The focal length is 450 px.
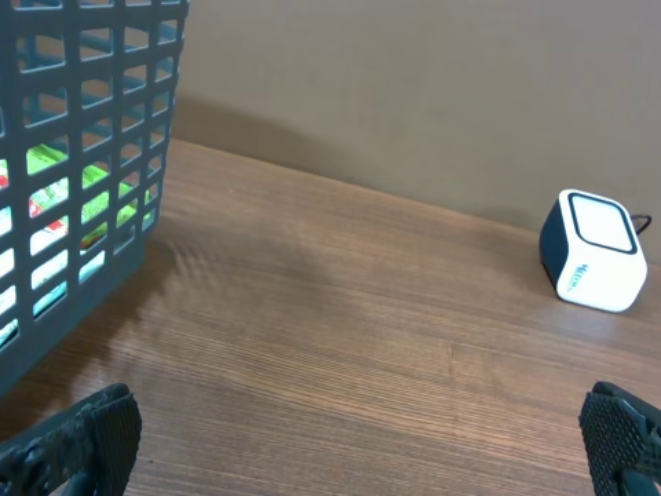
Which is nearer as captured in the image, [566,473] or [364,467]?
[364,467]

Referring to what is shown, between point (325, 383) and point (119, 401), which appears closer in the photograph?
point (119, 401)

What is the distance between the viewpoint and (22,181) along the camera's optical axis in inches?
7.81

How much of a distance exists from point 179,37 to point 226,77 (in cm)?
29.3

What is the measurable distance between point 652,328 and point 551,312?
0.121 meters

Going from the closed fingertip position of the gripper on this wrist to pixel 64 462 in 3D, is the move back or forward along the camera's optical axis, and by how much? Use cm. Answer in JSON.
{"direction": "back", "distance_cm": 1.9}

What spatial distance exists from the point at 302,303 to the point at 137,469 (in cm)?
17.4

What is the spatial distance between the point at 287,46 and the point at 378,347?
386mm

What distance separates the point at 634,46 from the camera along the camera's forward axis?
0.478 metres

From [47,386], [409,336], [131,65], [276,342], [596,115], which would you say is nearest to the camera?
[131,65]

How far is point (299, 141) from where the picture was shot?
60.3cm

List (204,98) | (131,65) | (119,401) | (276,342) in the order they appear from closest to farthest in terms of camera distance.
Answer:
(119,401), (131,65), (276,342), (204,98)

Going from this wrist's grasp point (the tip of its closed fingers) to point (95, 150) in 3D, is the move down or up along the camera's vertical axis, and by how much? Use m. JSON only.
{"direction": "up", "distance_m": 0.086}

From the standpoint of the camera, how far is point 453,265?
48.5 centimetres

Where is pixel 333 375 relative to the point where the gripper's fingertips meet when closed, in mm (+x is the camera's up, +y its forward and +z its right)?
(-57, 226, -3)

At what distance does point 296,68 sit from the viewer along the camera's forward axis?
556 millimetres

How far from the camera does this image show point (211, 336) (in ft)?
1.086

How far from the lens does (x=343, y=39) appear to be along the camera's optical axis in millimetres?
529

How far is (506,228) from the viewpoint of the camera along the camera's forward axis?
594 mm

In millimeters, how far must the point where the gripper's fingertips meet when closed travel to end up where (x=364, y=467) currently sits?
196

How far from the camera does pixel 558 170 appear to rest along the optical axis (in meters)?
0.561

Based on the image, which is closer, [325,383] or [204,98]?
[325,383]

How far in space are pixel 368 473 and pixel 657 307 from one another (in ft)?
1.418

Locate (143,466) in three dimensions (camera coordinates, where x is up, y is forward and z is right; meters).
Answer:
(-0.116, 0.244, -0.099)

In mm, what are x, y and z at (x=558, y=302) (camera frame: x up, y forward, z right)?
(-58, 461, 245)

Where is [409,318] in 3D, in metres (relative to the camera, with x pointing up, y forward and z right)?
(-0.063, 0.391, 0.071)

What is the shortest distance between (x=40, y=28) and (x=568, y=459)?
1.238 ft
